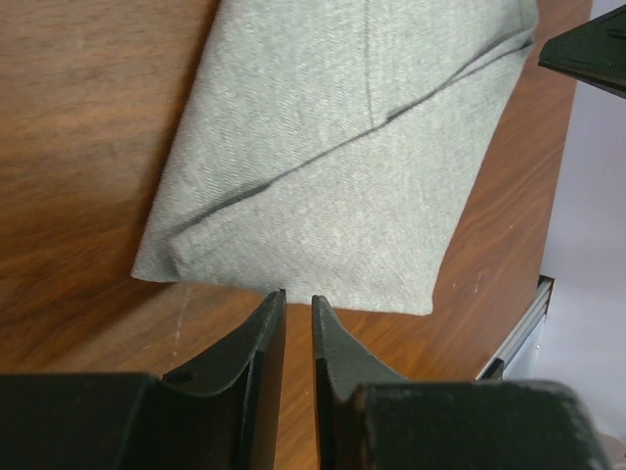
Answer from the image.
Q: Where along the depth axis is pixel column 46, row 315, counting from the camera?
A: That's 5.1 in.
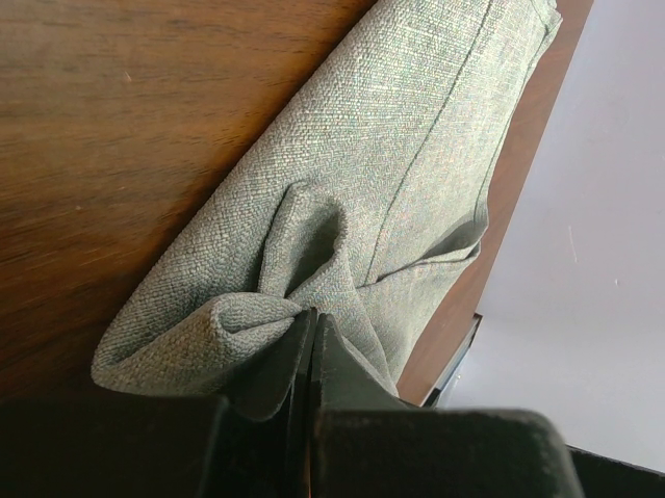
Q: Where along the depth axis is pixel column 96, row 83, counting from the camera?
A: That's 2.7 in.
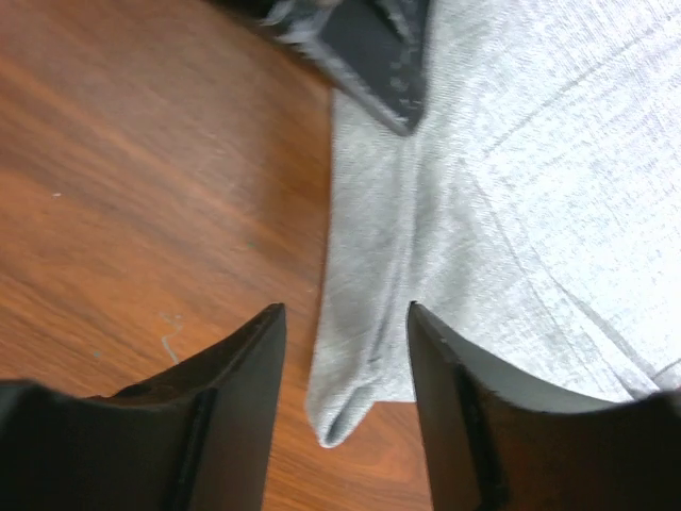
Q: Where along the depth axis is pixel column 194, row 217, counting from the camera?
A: That's 7.3 in.
